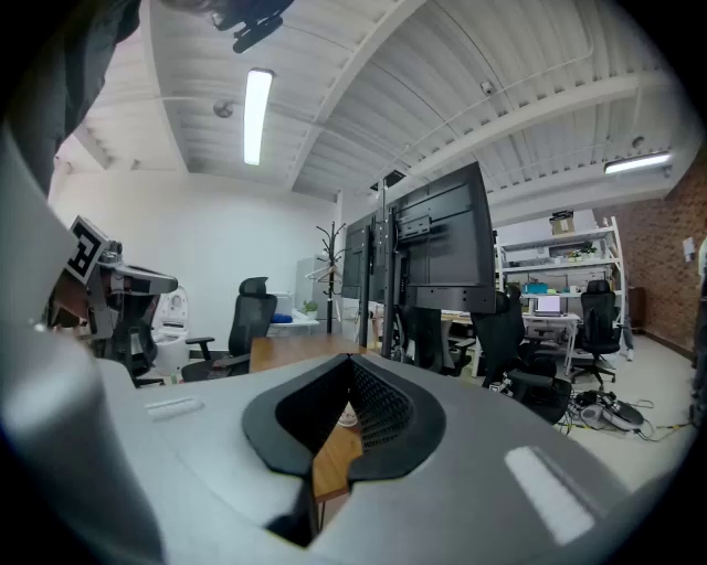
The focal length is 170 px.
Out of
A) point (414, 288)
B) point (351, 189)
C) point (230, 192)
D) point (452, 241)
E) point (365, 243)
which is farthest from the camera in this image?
point (351, 189)

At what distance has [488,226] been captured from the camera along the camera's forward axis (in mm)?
545

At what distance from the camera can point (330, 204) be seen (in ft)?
9.828

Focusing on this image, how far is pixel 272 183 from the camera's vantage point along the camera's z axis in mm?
2435

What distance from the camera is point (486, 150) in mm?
1551

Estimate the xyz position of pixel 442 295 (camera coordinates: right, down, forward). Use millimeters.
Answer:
(379, 73, 664)

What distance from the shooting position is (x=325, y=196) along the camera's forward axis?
295.3 centimetres

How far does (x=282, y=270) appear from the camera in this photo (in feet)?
7.940

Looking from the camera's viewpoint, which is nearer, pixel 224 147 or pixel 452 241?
pixel 452 241

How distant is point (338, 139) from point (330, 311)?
211.1 centimetres

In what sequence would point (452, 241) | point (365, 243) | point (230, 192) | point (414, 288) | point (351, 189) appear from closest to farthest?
point (452, 241) < point (414, 288) < point (365, 243) < point (230, 192) < point (351, 189)

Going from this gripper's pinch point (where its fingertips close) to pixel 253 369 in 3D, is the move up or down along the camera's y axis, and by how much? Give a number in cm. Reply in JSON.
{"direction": "down", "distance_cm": 29.6}

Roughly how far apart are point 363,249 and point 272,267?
1847mm

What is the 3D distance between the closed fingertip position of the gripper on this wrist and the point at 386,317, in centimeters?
73.1

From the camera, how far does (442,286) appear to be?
678mm

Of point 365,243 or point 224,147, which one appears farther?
point 224,147

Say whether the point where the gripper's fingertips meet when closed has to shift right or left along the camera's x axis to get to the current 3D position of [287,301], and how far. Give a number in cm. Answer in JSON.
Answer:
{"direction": "left", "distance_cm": 63.2}

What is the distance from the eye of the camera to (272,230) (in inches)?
94.32

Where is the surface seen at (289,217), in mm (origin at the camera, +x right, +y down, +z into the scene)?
(-1063, -1000, 2560)

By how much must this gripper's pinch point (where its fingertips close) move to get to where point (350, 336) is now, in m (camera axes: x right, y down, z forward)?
(-0.052, 0.908, 2.563)

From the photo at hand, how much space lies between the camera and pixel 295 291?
2.469 metres

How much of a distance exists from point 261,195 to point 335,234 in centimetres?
176.1

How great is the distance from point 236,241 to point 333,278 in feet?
5.582

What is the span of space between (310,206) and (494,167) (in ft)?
10.149

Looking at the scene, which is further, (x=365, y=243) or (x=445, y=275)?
(x=365, y=243)

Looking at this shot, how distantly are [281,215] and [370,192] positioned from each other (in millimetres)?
1734

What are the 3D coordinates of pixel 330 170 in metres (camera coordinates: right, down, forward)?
(-0.376, -1.733, 2.381)
